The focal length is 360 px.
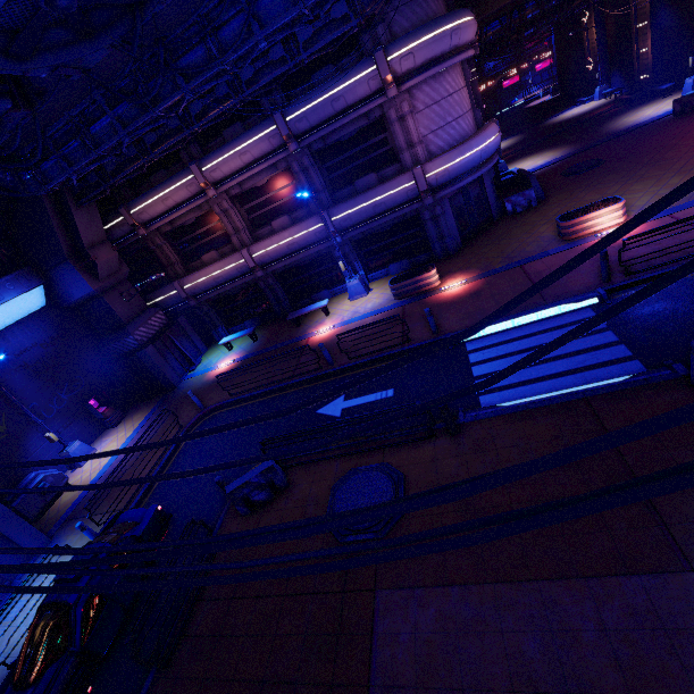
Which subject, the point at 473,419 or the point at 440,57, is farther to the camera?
the point at 440,57

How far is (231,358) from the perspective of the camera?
2064 cm

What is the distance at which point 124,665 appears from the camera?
821 centimetres

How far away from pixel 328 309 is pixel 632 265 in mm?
13263

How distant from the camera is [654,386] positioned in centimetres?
802

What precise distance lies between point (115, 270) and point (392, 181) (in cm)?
1553

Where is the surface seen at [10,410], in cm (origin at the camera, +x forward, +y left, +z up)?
(1637, 1539, -290)

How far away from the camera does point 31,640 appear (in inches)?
309

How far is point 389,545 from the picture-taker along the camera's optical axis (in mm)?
1746

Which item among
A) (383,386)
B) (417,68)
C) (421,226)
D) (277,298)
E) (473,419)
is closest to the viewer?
(473,419)

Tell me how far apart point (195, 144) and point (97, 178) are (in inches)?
189

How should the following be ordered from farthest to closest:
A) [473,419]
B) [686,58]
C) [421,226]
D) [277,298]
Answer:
[686,58] > [277,298] > [421,226] > [473,419]

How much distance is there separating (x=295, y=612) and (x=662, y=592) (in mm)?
6187

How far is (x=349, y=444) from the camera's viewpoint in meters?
10.1

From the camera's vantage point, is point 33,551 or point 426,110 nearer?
point 33,551

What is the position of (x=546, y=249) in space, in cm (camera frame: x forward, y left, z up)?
(1509, -822, 403)

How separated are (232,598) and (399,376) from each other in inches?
307

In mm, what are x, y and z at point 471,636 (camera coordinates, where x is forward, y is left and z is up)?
(5844, -1976, -4595)

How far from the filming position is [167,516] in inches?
412

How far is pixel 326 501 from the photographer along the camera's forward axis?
30.5 feet

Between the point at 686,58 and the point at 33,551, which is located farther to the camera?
the point at 686,58

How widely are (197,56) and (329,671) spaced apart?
14.2 m

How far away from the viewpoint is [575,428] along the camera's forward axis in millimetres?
8013
